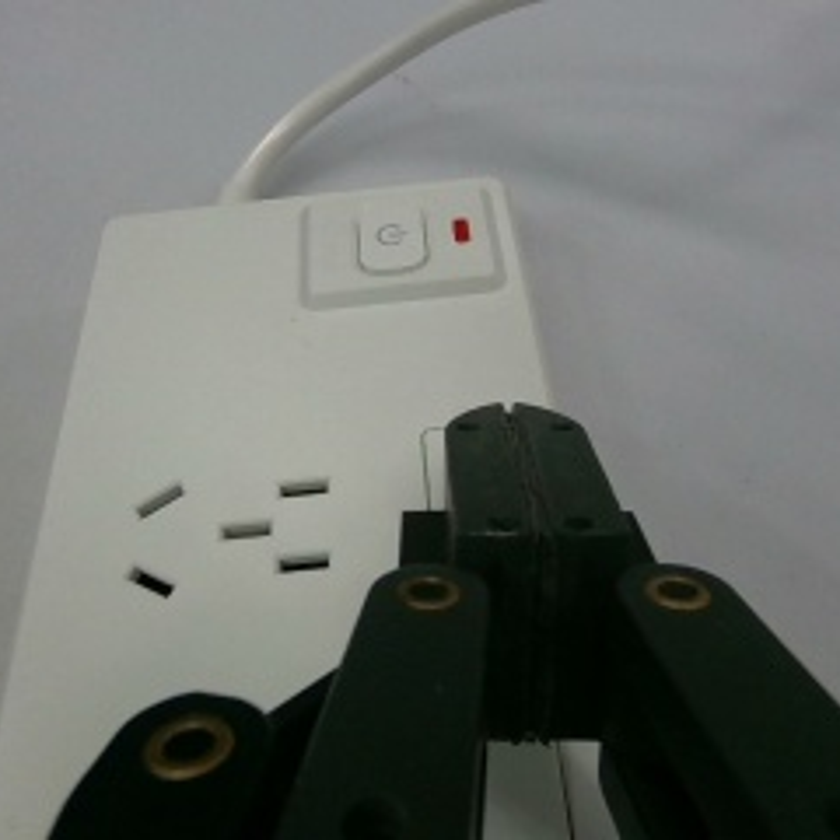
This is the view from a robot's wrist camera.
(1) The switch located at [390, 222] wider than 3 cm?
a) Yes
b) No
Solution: b) No
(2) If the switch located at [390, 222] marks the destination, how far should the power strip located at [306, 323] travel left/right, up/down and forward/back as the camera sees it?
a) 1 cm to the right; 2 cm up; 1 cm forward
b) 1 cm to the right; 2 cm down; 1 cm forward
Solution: a) 1 cm to the right; 2 cm up; 1 cm forward
